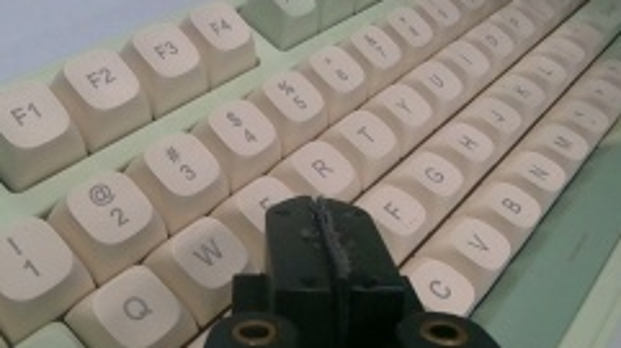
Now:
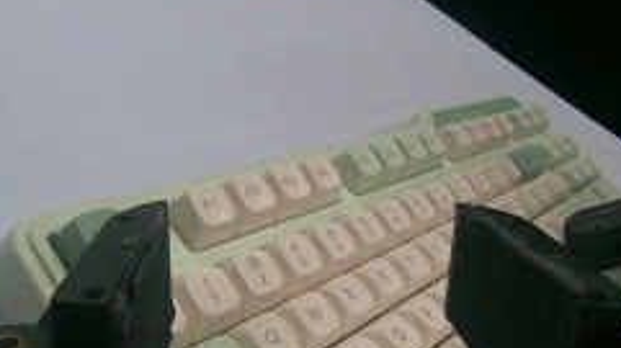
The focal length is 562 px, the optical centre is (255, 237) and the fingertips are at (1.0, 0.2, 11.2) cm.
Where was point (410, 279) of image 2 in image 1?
[367, 163]
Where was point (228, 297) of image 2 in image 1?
[55, 262]
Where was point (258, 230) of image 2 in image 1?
[127, 135]
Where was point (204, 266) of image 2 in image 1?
[20, 219]
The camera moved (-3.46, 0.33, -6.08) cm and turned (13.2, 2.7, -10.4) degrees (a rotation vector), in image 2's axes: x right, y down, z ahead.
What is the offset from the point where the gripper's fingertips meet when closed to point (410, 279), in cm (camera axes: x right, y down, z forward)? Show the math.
Match in image 1: (367, 163)
Lens distortion: small
Without the rotation = (367, 163) rotated by (-13.2, -2.7, 10.4) degrees = (339, 311)
Parallax in x = 339 - 410 = -71 px
Pixels from centre = 339 - 255 = 84 px
Depth = (focal length * move right - pixels from centre * move ahead) / parallax = (562 * (-3.46) - 84 * (-6.08)) / (-71) = (-1944.52 - (-510.72)) / (-71) = -1433.8 / (-71) = 20.2 cm
Right of the camera = (x - centre x) * depth / focal length = (410 - 255) * 20.2 / 562 = 5.6 cm
Down from the camera = (y - centre y) * depth / focal length = (279 - 237) * 20.2 / 562 = 1.5 cm
From the fingertips = (right, down, depth) - fingertips = (5.6, 1.5, 20.2) - (1.0, 0.2, 11.2) = (4.6, 1.3, 9.0) cm
Between the fingers? no
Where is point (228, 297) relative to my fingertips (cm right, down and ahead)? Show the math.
Match in image 1: (55, 262)
Lens distortion: small
Without the rotation = (55, 262) rotated by (-13.2, -2.7, 10.4) degrees = (5, 355)
Parallax in x = 5 - 228 = -223 px
Pixels from centre = 5 - 255 = -250 px
Depth = (focal length * move right - pixels from centre * move ahead) / parallax = (562 * (-3.46) - (-250) * (-6.08)) / (-223) = (-1944.52 - 1520) / (-223) = -3464.52 / (-223) = 15.5 cm
Right of the camera = (x - centre x) * depth / focal length = (228 - 255) * 15.5 / 562 = -0.7 cm
Down from the camera = (y - centre y) * depth / focal length = (297 - 237) * 15.5 / 562 = 1.7 cm
From the fingertips = (right, down, depth) - fingertips = (-0.7, 1.7, 15.5) - (1.0, 0.2, 11.2) = (-1.7, 1.5, 4.3) cm
Between the fingers? no
